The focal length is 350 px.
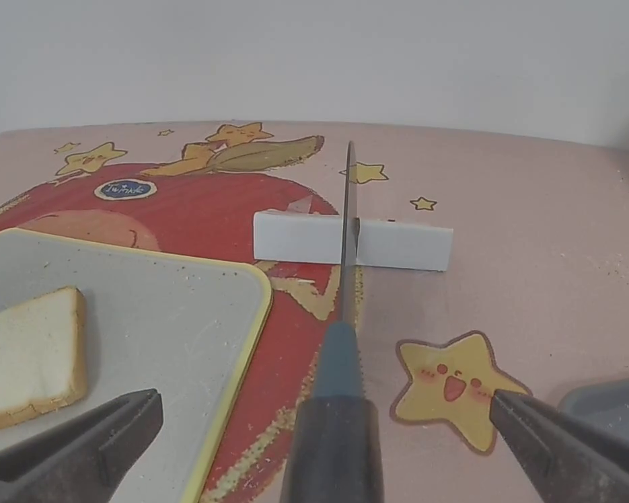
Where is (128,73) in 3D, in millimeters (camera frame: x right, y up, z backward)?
(-249, 232, -396)

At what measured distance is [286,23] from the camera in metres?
0.338

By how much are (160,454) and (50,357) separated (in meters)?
0.075

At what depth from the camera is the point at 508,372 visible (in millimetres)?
145

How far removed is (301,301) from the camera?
0.604 feet

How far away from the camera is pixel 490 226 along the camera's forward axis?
0.233 meters

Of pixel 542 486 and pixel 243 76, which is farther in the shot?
pixel 243 76

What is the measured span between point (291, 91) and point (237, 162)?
13.2 centimetres

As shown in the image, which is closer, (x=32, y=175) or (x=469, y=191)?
(x=469, y=191)

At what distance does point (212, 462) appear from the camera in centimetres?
12.2

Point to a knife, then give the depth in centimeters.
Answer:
(331, 463), 6.5 centimeters

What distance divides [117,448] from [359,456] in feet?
0.191

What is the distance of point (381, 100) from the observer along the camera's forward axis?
378 millimetres

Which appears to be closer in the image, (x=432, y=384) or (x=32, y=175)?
(x=432, y=384)

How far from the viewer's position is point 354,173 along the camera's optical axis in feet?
0.957

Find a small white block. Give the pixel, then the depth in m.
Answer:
[295,237], 0.202 m

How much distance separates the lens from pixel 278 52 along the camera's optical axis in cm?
36.0

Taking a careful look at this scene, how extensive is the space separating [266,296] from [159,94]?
369mm

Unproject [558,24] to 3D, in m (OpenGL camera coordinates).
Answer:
(0.267, 0.245, -0.283)
